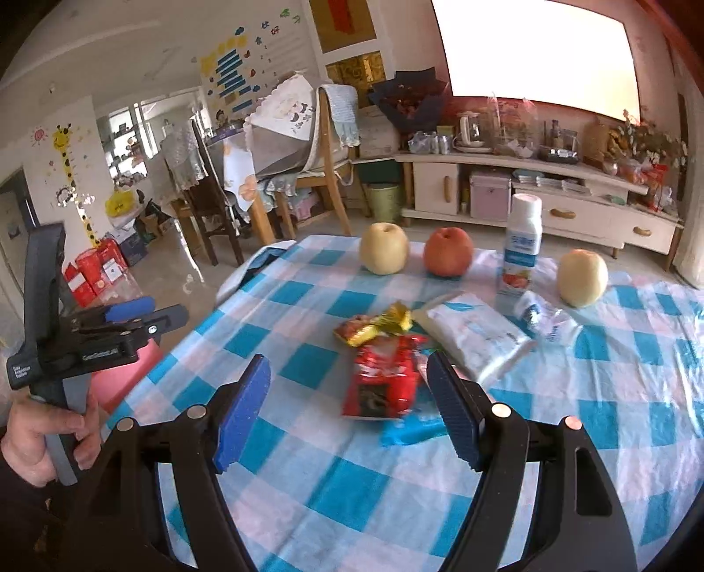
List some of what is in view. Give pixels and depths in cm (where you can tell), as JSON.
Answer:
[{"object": "crumpled clear wrapper", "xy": [546, 319]}, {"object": "white tissue pack", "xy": [480, 336], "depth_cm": 26.2}, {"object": "yellow-orange wrapper", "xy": [374, 328], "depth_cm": 28.5}, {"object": "pink bin", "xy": [122, 374]}, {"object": "red wrapper", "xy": [383, 378], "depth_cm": 23.0}, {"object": "bottle", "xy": [522, 246], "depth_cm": 28.3}]

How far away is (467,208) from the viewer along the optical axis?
4.333ft

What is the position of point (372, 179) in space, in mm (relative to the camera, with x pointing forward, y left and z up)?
(1569, -152, 668)

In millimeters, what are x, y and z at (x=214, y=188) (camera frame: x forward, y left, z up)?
(1269, 724, 538)

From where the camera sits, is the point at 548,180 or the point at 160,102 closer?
the point at 548,180

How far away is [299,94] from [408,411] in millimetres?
1410

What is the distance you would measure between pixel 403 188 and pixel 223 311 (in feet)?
4.546

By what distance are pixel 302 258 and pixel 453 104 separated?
1360mm

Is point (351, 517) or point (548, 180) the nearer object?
point (351, 517)

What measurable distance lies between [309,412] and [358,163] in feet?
5.149

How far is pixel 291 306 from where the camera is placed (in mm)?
407

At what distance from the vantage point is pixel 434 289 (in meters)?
0.375

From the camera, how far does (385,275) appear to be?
42.7cm

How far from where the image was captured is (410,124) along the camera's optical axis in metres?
1.234

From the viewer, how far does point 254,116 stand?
105.8 centimetres

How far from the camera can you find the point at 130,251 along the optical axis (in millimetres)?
2367

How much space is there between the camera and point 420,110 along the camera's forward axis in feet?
3.775

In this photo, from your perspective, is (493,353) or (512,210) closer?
(493,353)
